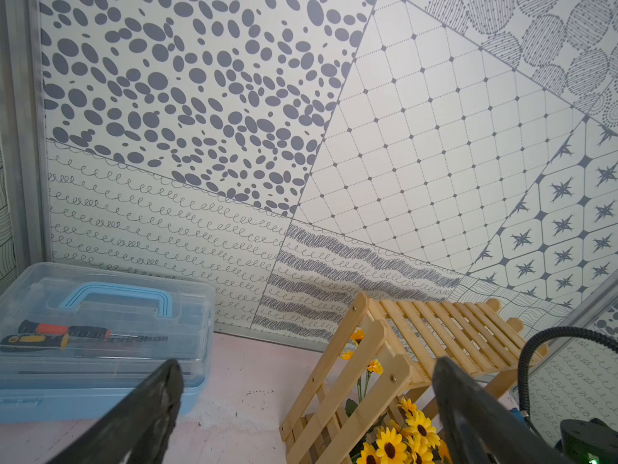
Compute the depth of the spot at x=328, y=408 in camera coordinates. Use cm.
Estimated at 33.2 cm.
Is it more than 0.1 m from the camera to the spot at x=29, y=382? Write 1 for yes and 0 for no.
1
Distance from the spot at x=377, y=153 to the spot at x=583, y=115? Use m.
roughly 0.360 m
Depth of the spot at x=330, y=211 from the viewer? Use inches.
Looks like 18.7 in.
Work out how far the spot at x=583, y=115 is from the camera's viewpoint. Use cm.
The spot at x=583, y=115 sits about 44.3 cm away.
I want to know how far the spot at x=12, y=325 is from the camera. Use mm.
I'd estimate 319 mm.
